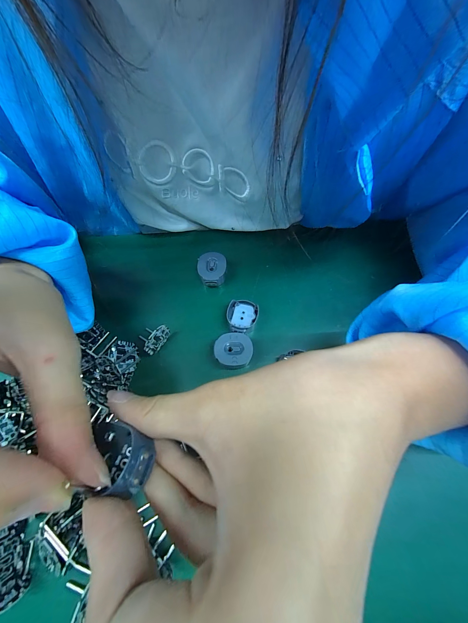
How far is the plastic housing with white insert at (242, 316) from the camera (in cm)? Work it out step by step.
Edge pixels: (226, 316), (258, 316)
Actual span ≈ 2.6 cm
Span in pixels = 258 − 226 = 32 px
Focal length ≈ 240 px
Depth = focal length × actual span / span in pixels = 240 × 2.6 / 32 = 19.5 cm
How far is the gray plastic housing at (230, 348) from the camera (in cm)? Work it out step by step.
Edge pixels: (213, 350), (253, 350)
Actual span ≈ 3.1 cm
Span in pixels = 253 − 213 = 40 px
Depth = focal length × actual span / span in pixels = 240 × 3.1 / 40 = 18.6 cm
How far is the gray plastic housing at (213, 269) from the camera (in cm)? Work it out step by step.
Edge pixels: (211, 251), (211, 287)
Actual span ≈ 3.1 cm
Span in pixels = 287 − 251 = 36 px
Depth = focal length × actual span / span in pixels = 240 × 3.1 / 36 = 20.7 cm
